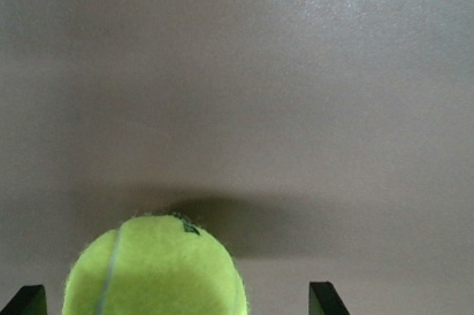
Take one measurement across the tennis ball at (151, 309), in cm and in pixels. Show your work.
Real span ≈ 6.3 cm
Edge pixels: (62, 309), (246, 309)
Span in pixels = 246 − 62 = 184 px
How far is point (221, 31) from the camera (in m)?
0.17
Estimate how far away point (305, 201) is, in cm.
18.6
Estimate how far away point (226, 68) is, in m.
0.17
